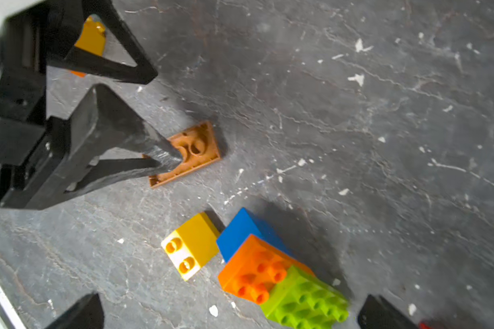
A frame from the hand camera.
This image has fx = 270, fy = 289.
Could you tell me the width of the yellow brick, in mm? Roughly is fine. 39 mm
